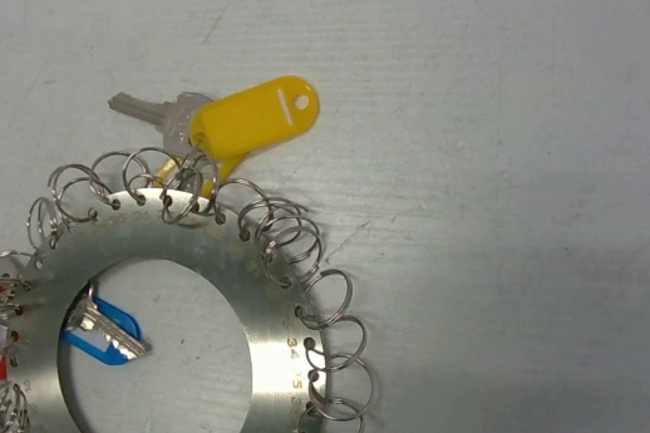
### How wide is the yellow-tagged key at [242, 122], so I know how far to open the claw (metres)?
0.021 m.

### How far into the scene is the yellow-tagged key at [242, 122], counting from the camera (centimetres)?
17.2 cm.

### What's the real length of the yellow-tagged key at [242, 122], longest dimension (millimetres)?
48 mm.

